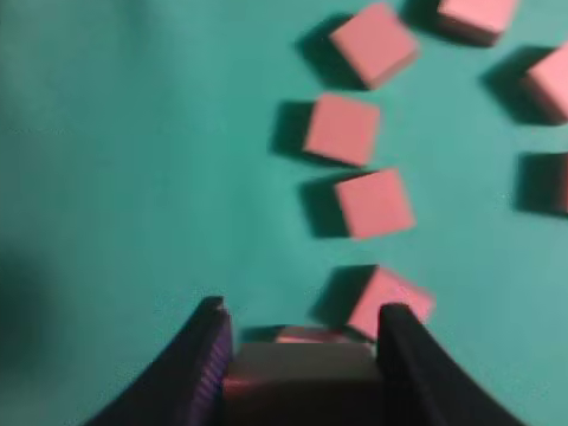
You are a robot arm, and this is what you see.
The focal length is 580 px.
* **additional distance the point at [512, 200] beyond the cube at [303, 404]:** 18.7 centimeters
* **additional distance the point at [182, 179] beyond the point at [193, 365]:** 23.7 centimeters
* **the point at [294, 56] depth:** 31.5 centimeters
